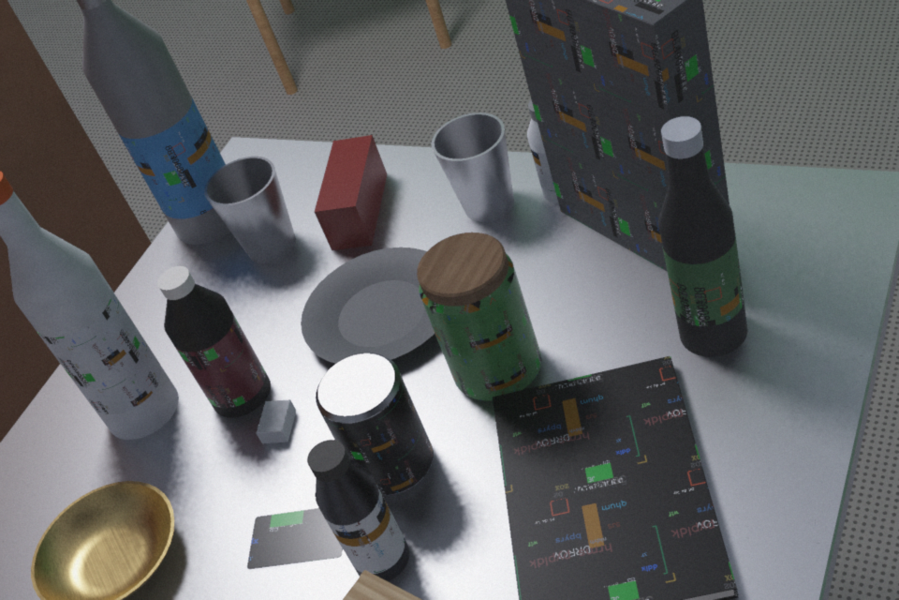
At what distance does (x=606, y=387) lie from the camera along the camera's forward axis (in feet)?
3.379

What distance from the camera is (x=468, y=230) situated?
1.247m

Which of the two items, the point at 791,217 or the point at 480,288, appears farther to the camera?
the point at 791,217

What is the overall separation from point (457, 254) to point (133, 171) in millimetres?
1897

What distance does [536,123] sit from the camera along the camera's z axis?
118.1cm

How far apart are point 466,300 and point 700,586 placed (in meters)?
0.292

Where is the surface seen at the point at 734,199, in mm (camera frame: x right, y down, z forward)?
(283, -100, 1173)

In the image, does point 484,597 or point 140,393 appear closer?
point 484,597

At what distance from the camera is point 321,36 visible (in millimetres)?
2945

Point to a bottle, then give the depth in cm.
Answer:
[213, 345], 107.7 cm

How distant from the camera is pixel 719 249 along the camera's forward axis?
95.5 centimetres

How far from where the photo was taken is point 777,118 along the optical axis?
7.446 ft

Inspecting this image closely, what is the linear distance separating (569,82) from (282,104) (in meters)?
1.807

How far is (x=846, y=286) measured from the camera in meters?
1.057

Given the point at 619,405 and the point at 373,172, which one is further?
the point at 373,172

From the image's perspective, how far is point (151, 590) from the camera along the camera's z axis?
102.3cm

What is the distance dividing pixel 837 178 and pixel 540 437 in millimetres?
409

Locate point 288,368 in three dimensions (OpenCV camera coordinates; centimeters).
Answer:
(-15.9, 6.8, 117.1)
